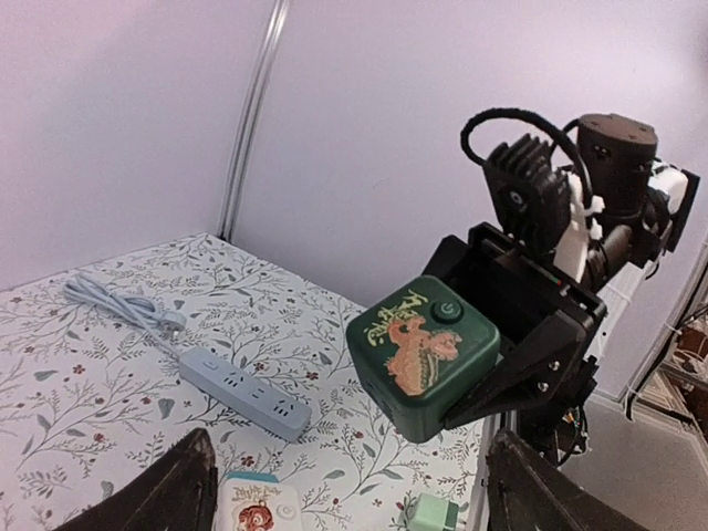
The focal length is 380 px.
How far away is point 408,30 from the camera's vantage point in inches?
25.74

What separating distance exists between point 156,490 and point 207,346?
473mm

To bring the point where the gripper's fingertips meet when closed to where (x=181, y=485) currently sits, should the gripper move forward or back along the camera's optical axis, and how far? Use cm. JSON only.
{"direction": "back", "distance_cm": 2.1}

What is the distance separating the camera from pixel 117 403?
35.0cm

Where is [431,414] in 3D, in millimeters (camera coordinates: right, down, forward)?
(35, 67, 153)

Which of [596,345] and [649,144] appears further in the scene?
[596,345]

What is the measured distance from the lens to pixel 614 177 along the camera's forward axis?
0.188m

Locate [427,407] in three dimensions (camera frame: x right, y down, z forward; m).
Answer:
(0.032, 0.061, 0.145)

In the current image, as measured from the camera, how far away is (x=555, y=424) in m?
0.487

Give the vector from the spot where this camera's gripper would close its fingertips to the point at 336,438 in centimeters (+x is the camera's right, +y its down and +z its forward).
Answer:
(-1.7, 16.0, 32.2)

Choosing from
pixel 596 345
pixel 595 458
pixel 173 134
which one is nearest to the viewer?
pixel 596 345

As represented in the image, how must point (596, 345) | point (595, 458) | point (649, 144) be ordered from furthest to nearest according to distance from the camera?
point (595, 458)
point (596, 345)
point (649, 144)

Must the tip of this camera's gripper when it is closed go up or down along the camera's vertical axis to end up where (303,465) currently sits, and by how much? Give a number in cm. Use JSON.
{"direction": "down", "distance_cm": 16.9}

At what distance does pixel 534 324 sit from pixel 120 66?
2.147ft

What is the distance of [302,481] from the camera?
1.125 ft

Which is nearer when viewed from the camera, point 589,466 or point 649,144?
point 649,144

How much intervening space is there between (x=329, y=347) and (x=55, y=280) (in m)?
0.477

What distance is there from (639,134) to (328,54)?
695 millimetres

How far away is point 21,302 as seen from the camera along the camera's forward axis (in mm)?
415

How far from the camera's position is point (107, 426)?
0.316m

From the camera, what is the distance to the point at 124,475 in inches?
10.81

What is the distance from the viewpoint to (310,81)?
75.9 centimetres

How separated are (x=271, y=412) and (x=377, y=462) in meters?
0.136

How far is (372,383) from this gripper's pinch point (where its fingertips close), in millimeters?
74

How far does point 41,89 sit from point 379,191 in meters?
0.637

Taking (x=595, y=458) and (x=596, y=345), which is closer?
(x=596, y=345)

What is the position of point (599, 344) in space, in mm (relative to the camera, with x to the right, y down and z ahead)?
(335, 115, 427)
